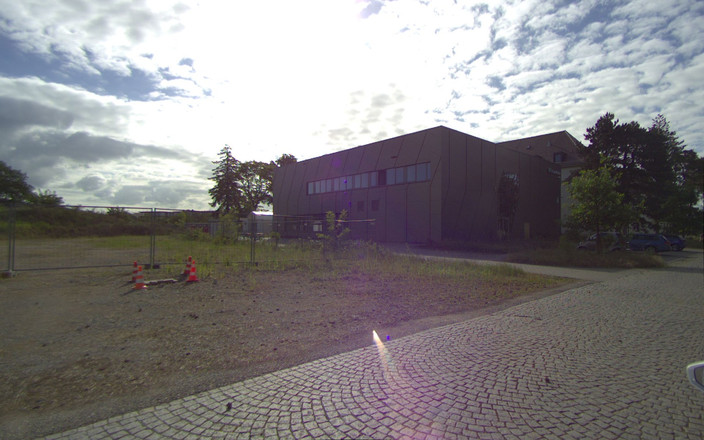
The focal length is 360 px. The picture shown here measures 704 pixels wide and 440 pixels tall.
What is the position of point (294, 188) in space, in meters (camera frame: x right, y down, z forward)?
(-8.09, -4.44, 48.87)

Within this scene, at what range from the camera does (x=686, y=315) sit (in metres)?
6.36

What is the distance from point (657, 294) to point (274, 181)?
49169 mm

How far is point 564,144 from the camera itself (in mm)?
63139

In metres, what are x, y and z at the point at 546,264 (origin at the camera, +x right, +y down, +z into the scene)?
(8.01, 1.68, 15.09)

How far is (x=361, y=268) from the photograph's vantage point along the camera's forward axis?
12385 millimetres

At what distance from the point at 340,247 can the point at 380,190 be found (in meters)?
17.4

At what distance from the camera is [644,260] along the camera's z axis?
16.9 metres

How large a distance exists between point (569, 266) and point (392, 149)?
75.5 feet

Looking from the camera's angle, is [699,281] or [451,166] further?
[451,166]

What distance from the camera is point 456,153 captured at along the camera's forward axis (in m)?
33.1

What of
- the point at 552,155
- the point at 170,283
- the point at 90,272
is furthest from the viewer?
the point at 552,155

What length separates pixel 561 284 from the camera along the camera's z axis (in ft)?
32.0

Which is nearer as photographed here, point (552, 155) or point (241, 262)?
point (241, 262)

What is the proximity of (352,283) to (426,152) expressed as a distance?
25.0 metres

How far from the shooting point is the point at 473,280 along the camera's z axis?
34.7 ft

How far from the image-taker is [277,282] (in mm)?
9289

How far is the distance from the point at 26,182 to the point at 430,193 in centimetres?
7706

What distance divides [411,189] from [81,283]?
1099 inches

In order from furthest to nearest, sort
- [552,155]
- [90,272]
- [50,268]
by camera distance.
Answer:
[552,155] → [50,268] → [90,272]

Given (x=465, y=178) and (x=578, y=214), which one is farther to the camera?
(x=465, y=178)

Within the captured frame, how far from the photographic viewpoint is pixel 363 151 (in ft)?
127

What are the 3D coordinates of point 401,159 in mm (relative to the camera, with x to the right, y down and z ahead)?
(4473, -5824, 34590)
